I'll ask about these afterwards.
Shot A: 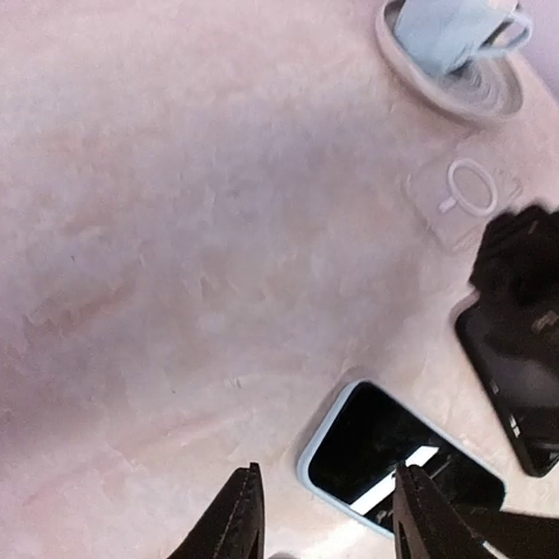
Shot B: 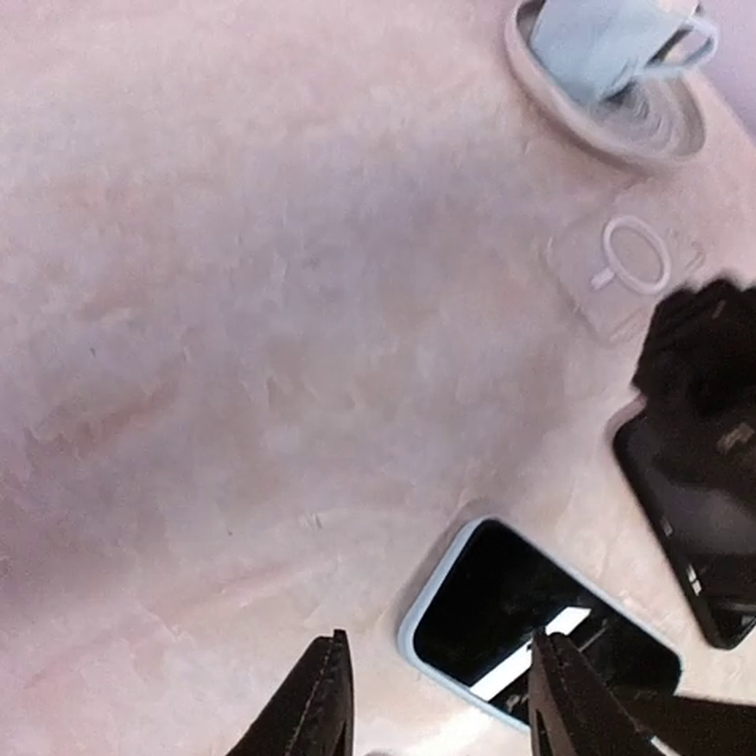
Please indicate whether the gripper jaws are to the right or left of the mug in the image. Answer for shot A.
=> left
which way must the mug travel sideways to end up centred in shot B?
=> left
